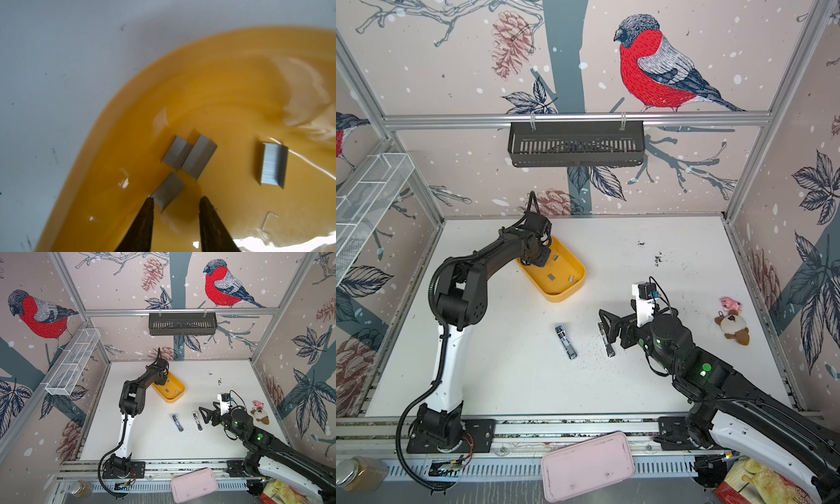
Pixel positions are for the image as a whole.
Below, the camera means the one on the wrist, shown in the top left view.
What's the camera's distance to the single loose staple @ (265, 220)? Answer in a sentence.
It's about 8.7 cm away.
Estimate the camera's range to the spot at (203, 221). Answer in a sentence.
It's 8.2 cm away.
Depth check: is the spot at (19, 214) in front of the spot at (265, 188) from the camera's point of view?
no
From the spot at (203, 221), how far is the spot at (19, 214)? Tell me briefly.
Estimated: 17.8 cm.
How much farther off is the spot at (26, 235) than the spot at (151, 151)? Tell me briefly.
4.4 cm farther.
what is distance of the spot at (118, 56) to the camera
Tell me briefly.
11.1 cm or so.
